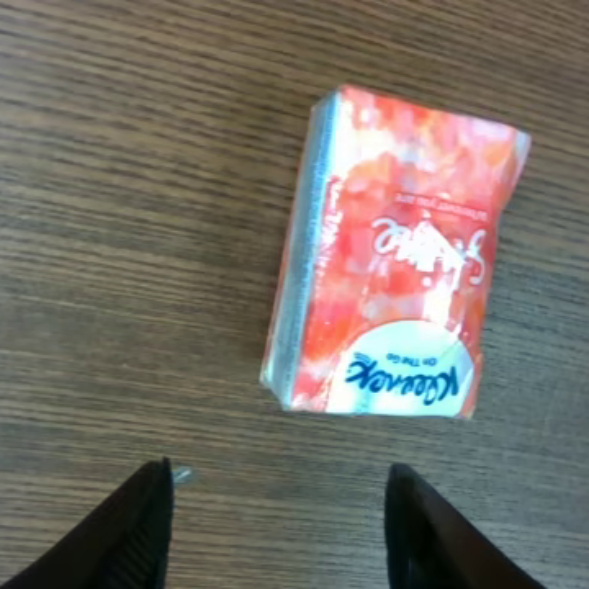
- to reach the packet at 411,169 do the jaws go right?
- Yes
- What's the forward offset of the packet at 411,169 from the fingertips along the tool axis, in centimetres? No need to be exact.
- 5 cm or so.
